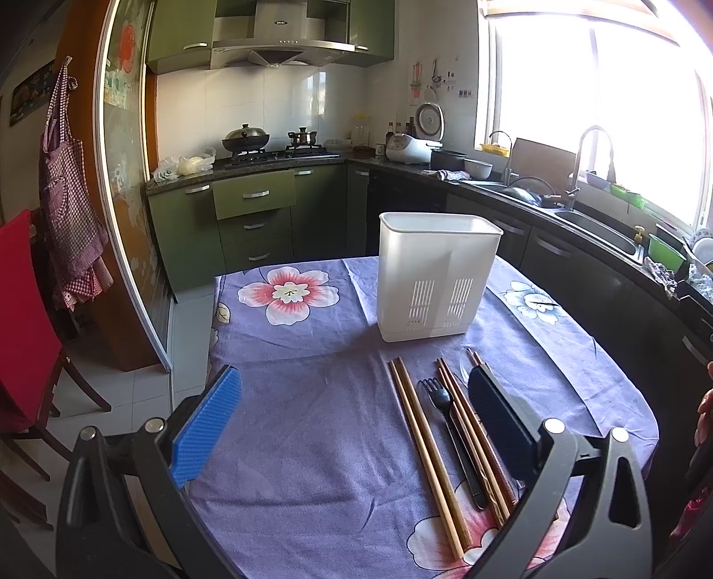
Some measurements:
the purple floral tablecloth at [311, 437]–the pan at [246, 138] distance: 1.703 meters
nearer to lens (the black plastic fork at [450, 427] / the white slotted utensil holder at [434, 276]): the black plastic fork
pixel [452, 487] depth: 0.186 meters
